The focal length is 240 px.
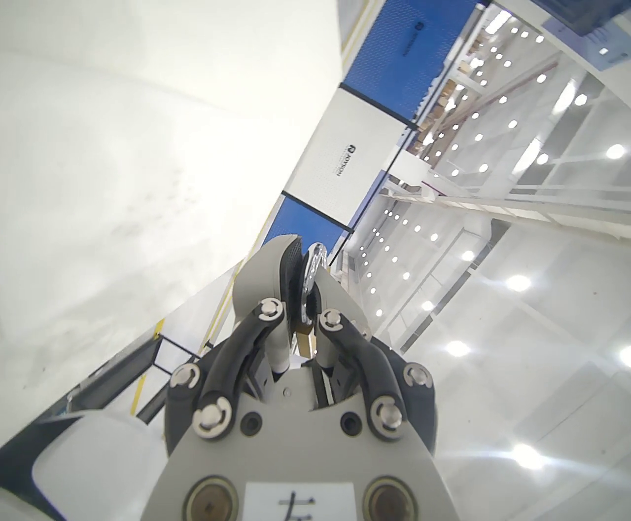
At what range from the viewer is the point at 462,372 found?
7190 mm

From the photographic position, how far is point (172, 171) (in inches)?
9.13

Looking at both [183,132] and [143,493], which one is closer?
[183,132]

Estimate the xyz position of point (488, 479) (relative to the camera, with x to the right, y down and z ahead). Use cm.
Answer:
(436.9, 523.5, 510.6)

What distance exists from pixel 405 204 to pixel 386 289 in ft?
14.79

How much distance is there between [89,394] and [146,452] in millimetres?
1791

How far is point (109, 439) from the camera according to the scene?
1.328 feet

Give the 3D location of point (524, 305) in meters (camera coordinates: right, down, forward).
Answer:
(6.592, 1.316, 6.787)

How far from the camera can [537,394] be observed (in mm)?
5469

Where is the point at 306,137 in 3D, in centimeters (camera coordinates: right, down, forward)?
(0.1, -33.3, 63.0)

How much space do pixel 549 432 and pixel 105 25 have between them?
8.36 meters

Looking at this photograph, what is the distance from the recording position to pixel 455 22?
235.4 centimetres

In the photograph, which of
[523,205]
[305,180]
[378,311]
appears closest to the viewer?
[305,180]

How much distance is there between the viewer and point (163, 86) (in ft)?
0.55

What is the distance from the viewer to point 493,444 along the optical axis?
5541mm

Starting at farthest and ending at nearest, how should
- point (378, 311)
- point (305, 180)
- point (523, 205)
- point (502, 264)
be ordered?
point (378, 311) > point (502, 264) > point (523, 205) > point (305, 180)

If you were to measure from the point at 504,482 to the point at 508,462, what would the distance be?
47.5cm

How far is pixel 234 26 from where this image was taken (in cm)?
19.2

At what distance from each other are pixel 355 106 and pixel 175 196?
3.21m

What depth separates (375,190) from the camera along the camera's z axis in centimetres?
310.3

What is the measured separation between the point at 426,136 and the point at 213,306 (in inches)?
474.55

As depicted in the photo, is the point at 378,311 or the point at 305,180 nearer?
the point at 305,180

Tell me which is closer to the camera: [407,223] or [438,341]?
[438,341]
